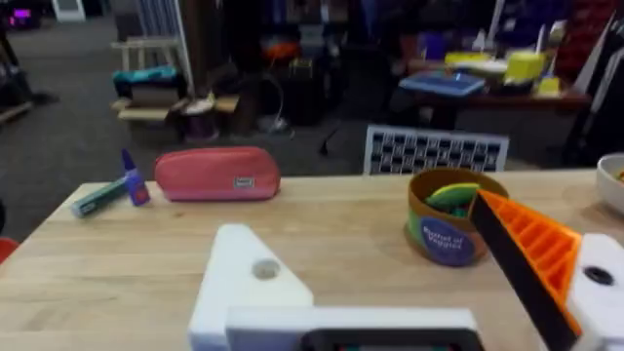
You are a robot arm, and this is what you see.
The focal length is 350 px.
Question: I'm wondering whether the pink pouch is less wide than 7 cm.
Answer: no

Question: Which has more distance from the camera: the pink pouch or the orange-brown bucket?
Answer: the pink pouch

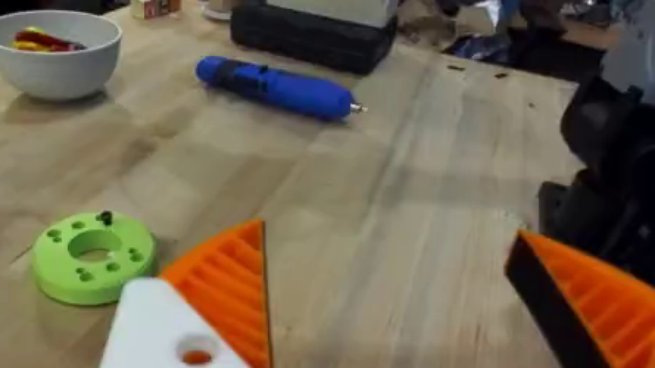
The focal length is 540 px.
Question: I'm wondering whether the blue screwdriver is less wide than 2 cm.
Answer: no

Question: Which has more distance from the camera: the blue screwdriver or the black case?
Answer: the black case

